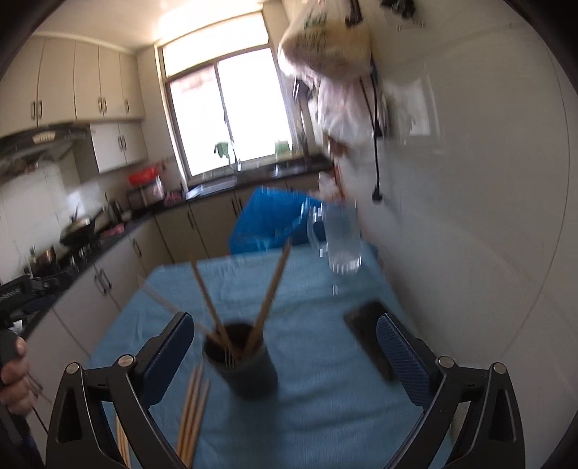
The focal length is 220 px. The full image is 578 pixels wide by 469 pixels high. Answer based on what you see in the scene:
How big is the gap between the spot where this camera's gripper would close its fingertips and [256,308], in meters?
0.337

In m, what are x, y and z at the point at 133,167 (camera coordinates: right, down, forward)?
(-1.617, -0.885, 1.843)

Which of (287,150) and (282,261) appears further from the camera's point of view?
(287,150)

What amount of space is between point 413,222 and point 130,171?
99.68 inches

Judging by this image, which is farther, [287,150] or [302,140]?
[287,150]

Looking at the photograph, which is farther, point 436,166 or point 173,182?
point 173,182

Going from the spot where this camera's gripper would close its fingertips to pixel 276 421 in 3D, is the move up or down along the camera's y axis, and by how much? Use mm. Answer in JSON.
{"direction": "down", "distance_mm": 192}

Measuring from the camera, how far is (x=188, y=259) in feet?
5.777

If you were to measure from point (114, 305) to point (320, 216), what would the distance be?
4.216 ft

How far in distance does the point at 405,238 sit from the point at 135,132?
7.752ft

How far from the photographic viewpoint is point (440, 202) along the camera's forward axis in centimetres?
34.3

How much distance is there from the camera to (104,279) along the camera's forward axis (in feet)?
3.178

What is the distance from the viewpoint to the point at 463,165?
24.4cm

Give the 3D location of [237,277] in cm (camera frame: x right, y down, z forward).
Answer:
(-12.3, 7.2, 56.7)

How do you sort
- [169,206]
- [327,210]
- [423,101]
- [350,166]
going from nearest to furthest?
[423,101] < [327,210] < [350,166] < [169,206]

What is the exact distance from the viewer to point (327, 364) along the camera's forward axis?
0.993 ft

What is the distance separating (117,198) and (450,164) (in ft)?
7.928

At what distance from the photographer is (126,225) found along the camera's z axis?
53.80 inches

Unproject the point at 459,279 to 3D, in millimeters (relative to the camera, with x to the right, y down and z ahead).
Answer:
(319, 55, 311)

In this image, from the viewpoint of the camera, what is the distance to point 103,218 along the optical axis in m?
1.467

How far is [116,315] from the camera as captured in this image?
101.2 centimetres

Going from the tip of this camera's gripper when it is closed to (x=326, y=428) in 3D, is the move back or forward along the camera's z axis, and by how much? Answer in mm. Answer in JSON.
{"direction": "forward", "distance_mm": 81}

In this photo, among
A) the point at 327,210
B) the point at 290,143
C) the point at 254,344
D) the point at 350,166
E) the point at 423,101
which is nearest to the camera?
the point at 254,344

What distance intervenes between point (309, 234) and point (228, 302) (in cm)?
24.6

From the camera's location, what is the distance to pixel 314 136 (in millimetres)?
1609

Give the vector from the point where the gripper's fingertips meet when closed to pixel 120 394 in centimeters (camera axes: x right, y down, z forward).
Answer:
(-5.2, 0.8, -8.6)

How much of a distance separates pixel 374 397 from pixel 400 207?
476 millimetres
